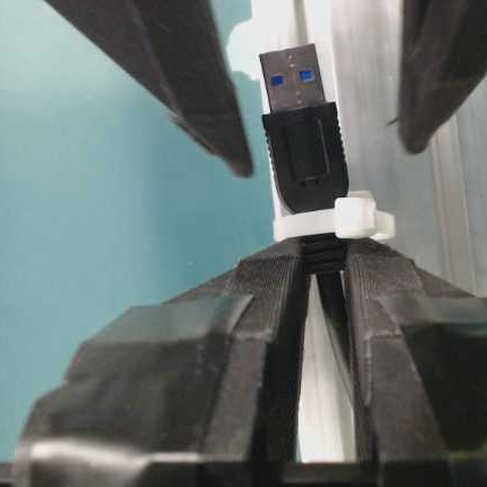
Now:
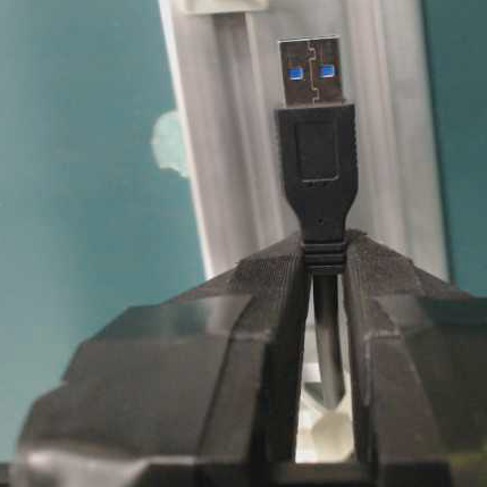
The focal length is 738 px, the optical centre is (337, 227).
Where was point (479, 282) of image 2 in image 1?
out of view
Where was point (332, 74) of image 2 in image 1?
moved
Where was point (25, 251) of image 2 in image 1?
[105, 141]
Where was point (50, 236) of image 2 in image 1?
[128, 129]
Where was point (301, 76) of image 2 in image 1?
moved
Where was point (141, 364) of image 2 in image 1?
on the gripper
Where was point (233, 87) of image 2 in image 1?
out of view
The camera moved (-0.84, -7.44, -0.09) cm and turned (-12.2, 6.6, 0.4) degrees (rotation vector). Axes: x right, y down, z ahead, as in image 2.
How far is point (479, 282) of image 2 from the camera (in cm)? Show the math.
Same point in image 1: out of view, so can't triangulate
Depth by eye ≈ 21.9 cm
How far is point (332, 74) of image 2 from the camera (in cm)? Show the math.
Same point in image 1: it moved, so can't triangulate
Depth by eye ≈ 14.8 cm
